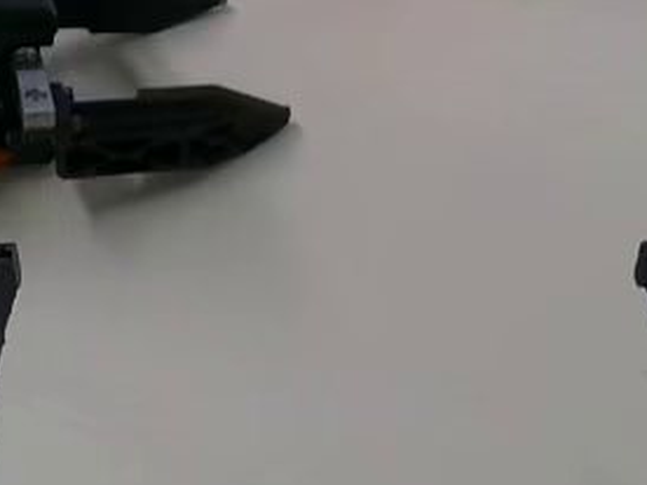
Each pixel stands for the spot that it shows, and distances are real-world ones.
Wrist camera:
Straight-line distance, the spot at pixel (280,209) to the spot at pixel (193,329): five centimetres.
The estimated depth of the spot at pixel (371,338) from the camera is twenty-six centimetres.
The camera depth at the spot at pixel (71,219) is twenty-nine centimetres.
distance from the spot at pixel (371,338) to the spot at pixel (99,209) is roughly ten centimetres
